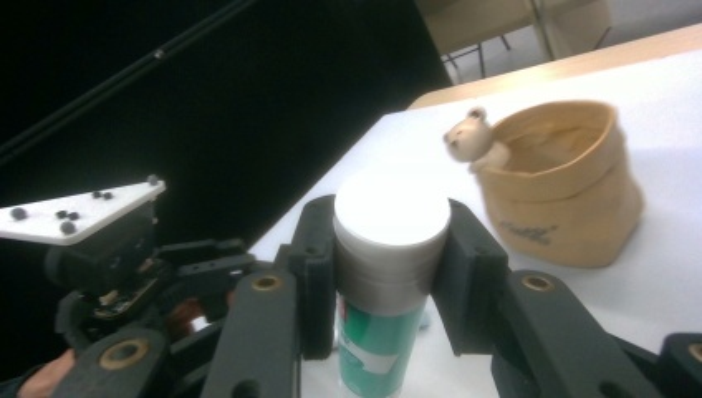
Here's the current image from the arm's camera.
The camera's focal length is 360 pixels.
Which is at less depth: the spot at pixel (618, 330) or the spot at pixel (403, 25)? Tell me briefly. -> Looks like the spot at pixel (618, 330).
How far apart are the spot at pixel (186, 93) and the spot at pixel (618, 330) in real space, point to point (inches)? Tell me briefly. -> Estimated: 48.3 inches.
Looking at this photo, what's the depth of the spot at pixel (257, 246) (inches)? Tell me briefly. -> Roughly 20.1 inches.
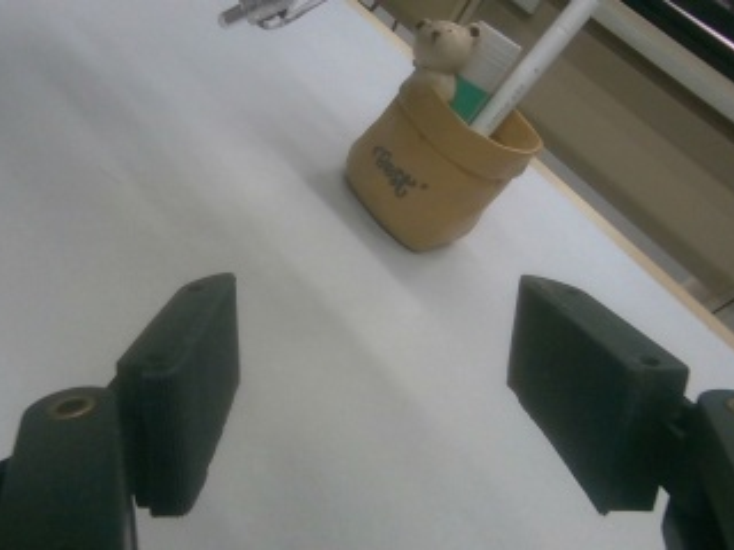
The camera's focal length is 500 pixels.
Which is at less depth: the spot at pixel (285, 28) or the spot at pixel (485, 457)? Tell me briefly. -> Looks like the spot at pixel (485, 457).
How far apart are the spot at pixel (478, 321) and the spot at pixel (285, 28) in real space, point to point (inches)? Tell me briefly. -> Estimated: 11.7 inches.
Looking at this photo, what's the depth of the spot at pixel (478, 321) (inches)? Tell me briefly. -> Roughly 10.8 inches.
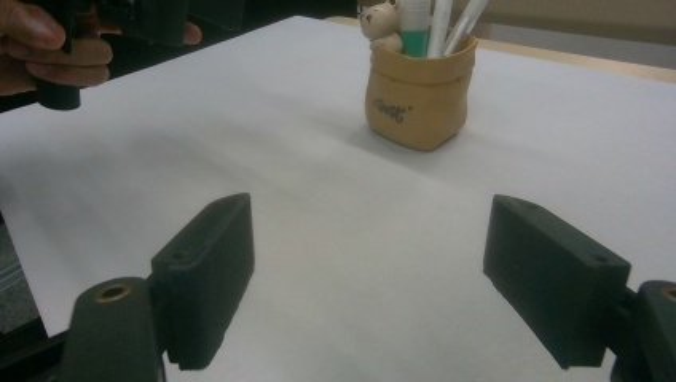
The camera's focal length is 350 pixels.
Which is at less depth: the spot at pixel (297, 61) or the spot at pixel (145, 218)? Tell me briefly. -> Looks like the spot at pixel (145, 218).
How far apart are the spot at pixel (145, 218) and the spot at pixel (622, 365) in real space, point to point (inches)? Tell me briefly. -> Estimated: 10.4 inches.
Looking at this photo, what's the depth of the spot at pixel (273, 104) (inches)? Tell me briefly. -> Roughly 14.6 inches.
